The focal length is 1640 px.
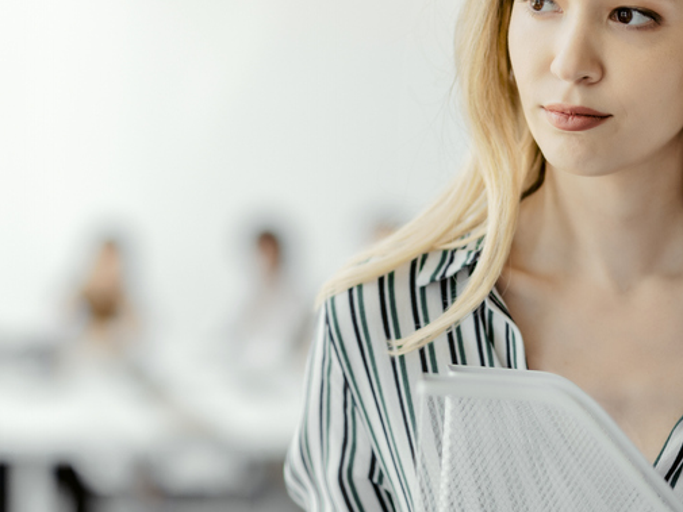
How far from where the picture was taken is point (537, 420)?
3.58ft

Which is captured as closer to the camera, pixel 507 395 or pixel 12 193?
pixel 507 395

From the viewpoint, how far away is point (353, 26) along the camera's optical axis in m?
8.97

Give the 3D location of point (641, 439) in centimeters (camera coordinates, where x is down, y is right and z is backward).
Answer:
(15, 24, -133)

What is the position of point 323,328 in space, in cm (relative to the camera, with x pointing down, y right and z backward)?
(6, -1, -137)

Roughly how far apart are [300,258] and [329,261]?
19 centimetres

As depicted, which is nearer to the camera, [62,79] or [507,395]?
[507,395]

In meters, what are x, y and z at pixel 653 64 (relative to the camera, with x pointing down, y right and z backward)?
(-0.14, 0.23, -1.22)

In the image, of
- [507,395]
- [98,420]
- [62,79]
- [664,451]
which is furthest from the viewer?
[62,79]

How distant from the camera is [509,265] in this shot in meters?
1.41

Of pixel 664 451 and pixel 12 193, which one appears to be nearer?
pixel 664 451

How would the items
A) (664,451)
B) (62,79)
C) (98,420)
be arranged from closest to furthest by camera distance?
(664,451)
(98,420)
(62,79)

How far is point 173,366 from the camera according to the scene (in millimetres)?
6272

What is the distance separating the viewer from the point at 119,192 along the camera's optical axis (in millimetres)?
8990

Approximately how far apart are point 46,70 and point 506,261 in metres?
7.76

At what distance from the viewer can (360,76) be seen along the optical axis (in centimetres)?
898

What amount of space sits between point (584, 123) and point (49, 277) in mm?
7980

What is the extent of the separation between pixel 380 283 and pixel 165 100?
7.72m

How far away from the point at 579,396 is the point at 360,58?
8.03 m

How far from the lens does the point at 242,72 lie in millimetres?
8983

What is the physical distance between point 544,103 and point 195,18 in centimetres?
789

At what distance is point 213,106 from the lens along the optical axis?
8.99 meters

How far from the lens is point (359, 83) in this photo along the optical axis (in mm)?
8983
